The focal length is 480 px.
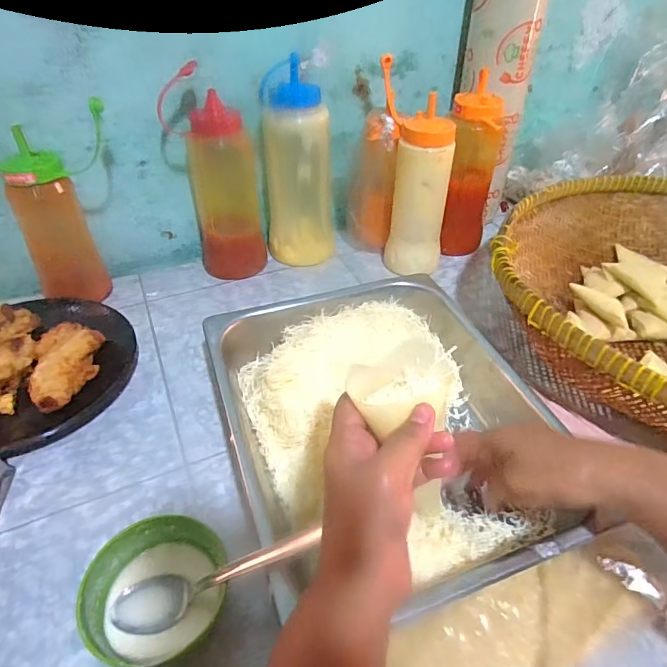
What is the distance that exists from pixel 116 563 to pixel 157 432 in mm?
135

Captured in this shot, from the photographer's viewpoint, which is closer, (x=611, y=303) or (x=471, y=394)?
(x=471, y=394)

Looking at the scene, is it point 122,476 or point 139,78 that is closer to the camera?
point 122,476

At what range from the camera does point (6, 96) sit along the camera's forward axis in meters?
0.503

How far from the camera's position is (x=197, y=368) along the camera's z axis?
1.722ft

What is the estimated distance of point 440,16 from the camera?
627mm

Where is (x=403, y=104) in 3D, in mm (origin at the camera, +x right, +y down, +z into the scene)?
(98, -321, 673)

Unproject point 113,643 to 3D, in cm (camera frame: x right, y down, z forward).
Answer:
(-14.1, 20.0, 30.9)

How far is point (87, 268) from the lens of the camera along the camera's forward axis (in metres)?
0.597

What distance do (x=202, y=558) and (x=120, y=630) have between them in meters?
0.065

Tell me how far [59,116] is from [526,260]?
574 millimetres

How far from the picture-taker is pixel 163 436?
454mm

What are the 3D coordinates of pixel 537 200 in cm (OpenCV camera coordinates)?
(26.0, -17.0, 61.0)

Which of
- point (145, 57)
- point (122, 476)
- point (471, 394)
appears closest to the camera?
point (122, 476)

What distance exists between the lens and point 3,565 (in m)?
0.365

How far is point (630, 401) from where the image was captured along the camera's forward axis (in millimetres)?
407

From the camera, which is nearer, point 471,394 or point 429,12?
point 471,394

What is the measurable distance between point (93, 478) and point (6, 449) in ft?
0.281

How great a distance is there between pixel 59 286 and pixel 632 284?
69.1 cm

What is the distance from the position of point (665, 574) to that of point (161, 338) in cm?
51.8

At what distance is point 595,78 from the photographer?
784 millimetres

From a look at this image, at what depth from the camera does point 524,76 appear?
62.8cm

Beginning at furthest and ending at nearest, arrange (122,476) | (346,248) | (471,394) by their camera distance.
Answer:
(346,248) > (471,394) > (122,476)
